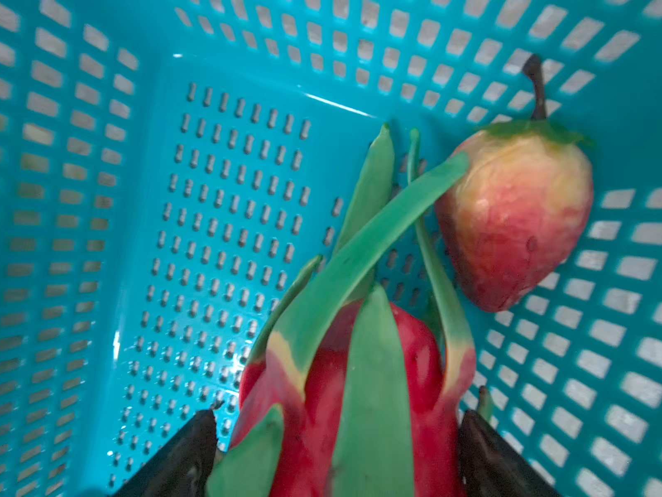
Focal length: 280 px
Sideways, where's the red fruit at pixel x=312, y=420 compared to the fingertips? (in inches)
left 0.3
